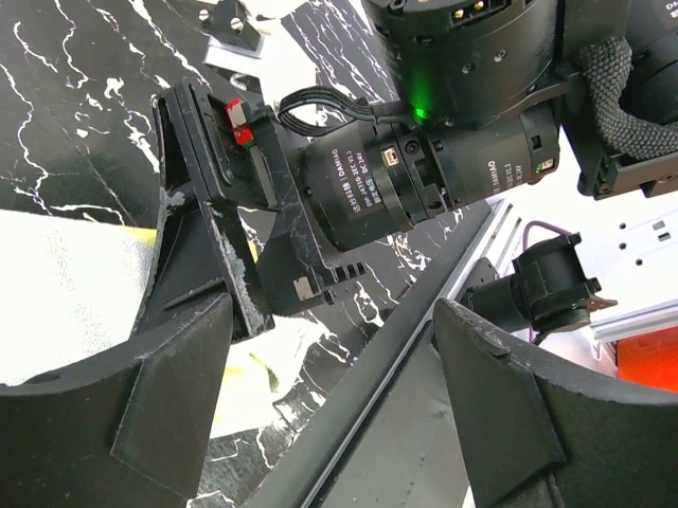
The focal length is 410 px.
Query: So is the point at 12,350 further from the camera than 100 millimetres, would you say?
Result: Yes.
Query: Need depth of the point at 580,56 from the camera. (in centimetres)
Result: 13.6 centimetres.
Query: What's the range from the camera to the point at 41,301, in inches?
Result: 8.8 inches.
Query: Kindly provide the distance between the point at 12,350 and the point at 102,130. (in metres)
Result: 0.158 metres.
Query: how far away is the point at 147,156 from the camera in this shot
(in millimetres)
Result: 302 millimetres.
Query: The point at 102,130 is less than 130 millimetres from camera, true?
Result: No.
